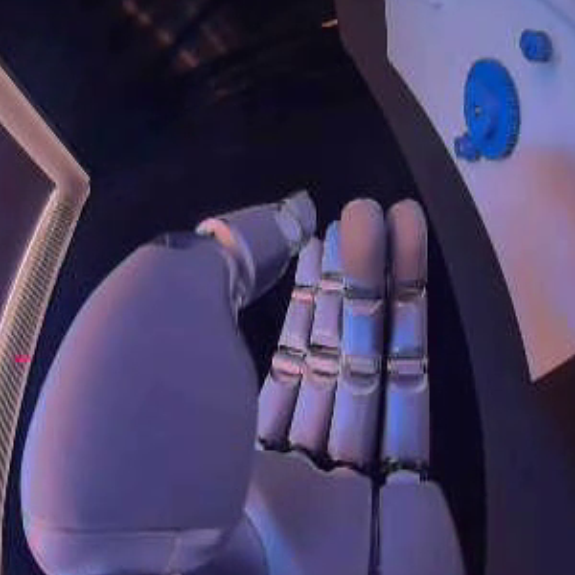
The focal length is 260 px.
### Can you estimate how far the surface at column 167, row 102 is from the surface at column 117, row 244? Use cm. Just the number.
64.2

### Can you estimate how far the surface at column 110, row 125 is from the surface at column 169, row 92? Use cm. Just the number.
45.6

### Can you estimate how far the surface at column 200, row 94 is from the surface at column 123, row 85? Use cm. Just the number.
43.3

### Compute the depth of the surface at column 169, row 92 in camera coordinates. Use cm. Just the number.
108.5

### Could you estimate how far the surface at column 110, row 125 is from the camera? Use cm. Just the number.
118.4

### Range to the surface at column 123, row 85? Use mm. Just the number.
1027

